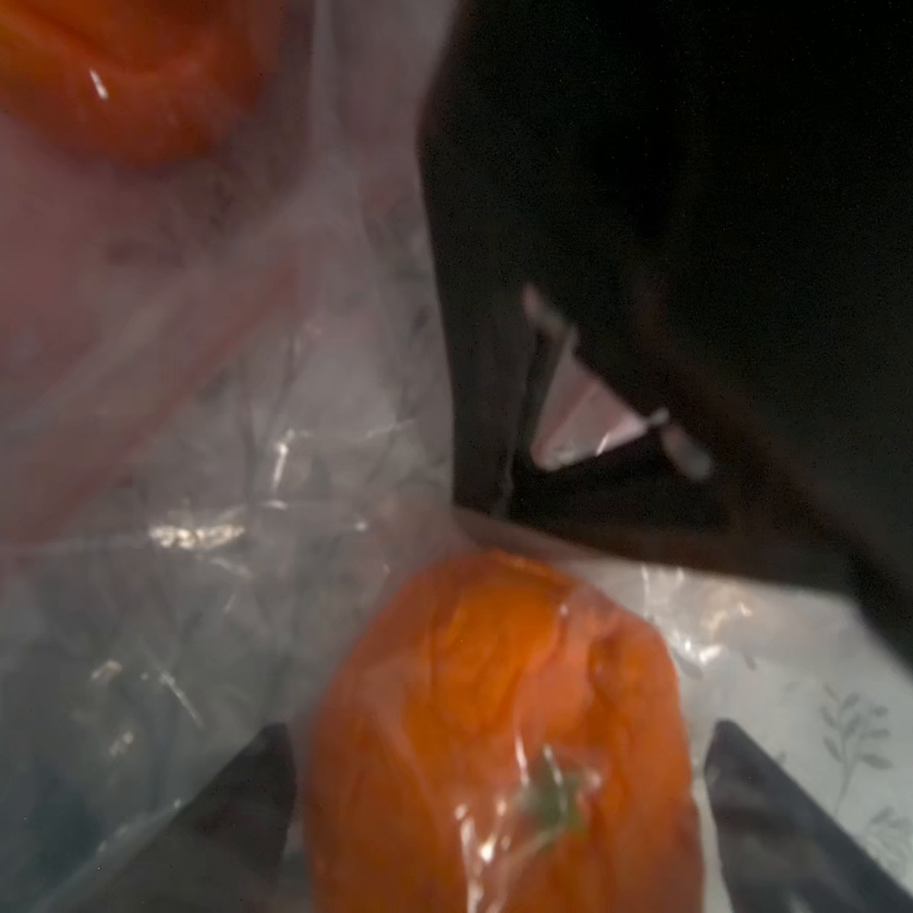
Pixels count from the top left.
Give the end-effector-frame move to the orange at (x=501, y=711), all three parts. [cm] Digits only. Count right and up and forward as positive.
0.0, 2.1, -1.0

